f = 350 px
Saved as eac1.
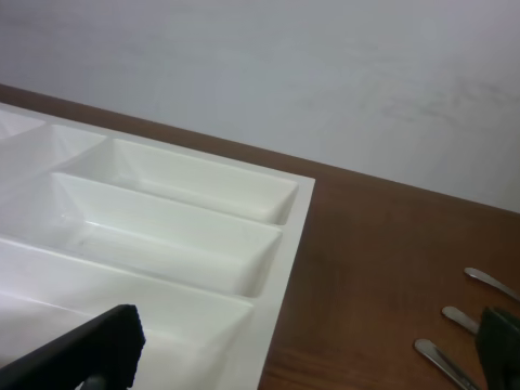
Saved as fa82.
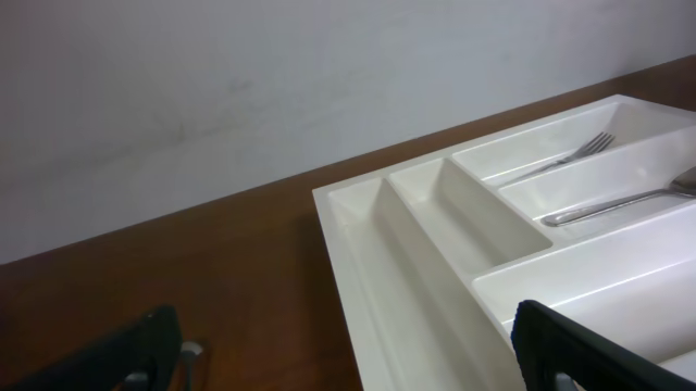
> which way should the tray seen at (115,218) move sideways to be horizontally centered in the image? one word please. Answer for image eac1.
right
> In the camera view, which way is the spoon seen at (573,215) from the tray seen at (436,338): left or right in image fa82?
right
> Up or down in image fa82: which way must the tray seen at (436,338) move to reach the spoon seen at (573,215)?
up
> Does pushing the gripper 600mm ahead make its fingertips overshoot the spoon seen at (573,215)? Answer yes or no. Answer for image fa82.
yes
